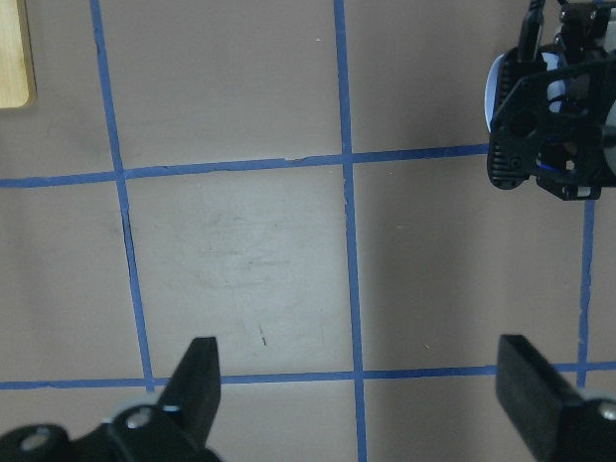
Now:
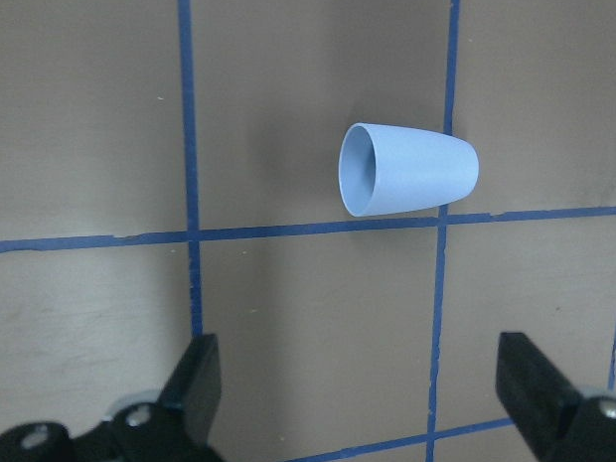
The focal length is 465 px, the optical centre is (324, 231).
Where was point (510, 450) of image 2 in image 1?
out of view
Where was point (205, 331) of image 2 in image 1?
[358, 242]
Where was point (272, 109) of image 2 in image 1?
[416, 40]
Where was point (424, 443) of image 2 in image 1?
[574, 372]
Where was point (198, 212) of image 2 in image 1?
[351, 137]
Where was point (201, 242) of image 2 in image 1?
[353, 164]
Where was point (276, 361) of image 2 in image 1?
[421, 274]
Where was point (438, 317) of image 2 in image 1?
[590, 242]
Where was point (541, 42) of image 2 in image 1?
out of view
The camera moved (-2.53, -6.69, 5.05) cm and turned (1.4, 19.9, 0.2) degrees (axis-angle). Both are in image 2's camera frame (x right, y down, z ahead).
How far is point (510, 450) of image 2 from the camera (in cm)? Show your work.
In image 1: out of view, so can't triangulate
Depth by eye ≈ 54.5 cm
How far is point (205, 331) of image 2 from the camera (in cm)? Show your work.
In image 1: (358, 242)
Lens distortion: small
Corrected for the turn = (358, 242) rotated by (-1.4, -19.9, -0.2) degrees = (193, 254)
Shift in y = 254 - 331 = -77 px
Pixels from centre = 254 - 231 = 23 px
Depth = (focal length × move down - pixels from centre × move ahead) / shift = (465 × (-6.69) - 23 × 5.05) / (-77) = (-3110.85 - 116.15) / (-77) = -3227 / (-77) = 41.9 cm
